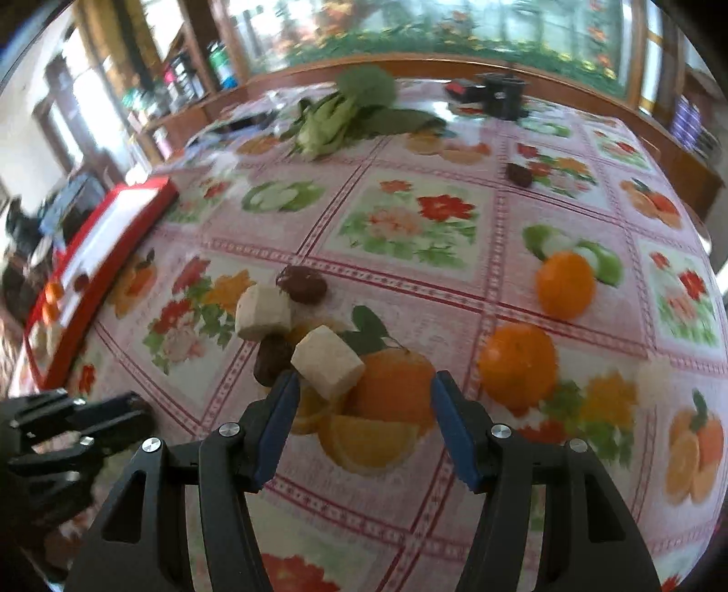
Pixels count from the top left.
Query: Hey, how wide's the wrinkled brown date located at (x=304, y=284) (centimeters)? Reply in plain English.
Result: The breadth of the wrinkled brown date located at (x=304, y=284) is about 2.0cm.
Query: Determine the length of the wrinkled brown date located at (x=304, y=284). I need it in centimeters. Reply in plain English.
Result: The estimated length of the wrinkled brown date located at (x=304, y=284) is 2.9cm.
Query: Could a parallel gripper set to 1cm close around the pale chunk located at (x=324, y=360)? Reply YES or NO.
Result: NO
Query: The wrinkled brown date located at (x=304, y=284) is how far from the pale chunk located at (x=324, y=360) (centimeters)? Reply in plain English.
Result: Straight-line distance, the pale chunk located at (x=324, y=360) to the wrinkled brown date located at (x=304, y=284): 4.9cm.
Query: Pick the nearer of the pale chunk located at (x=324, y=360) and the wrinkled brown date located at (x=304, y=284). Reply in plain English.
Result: From the camera's viewpoint, the closer of the pale chunk located at (x=324, y=360) and the wrinkled brown date located at (x=304, y=284) is the pale chunk.
